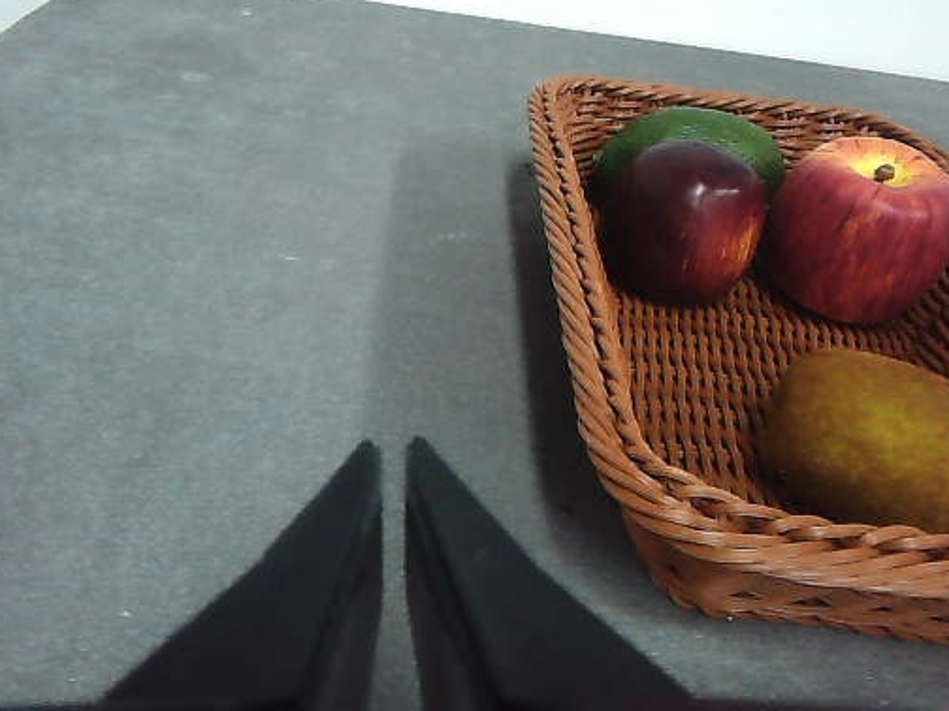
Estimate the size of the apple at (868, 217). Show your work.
Physical size ≈ 7.8 cm
Edge pixels: (809, 307), (914, 149)
Apparent size = √((914 − 809)² + (307 − 149)²) = 190 px
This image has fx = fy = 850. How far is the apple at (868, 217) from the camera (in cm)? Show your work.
Distance = focal length × physical size / apparent size = 850 × 7.8 / 190 = 34.9 cm
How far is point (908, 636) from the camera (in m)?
0.24
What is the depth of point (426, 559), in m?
0.10
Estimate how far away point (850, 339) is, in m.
0.36
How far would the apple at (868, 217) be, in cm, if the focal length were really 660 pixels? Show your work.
Distance = focal length × physical size / apparent size = 660 × 7.8 / 190 = 27.1 cm
